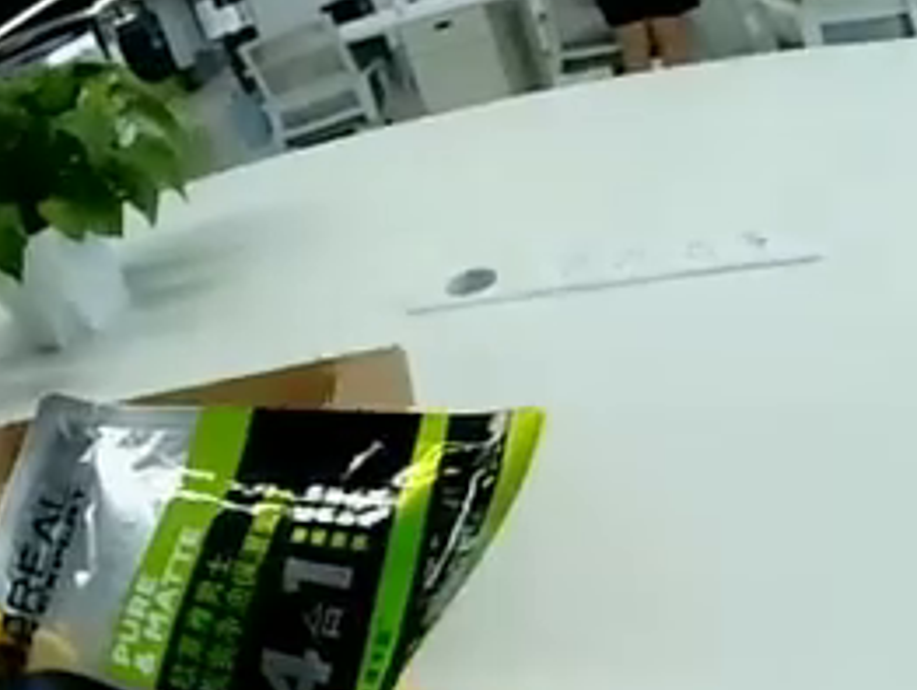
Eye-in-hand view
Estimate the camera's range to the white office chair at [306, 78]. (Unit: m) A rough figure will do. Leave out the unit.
3.28
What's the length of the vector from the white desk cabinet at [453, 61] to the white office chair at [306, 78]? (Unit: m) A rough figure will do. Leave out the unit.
0.71
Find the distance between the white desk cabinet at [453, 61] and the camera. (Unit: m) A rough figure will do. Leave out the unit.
3.01
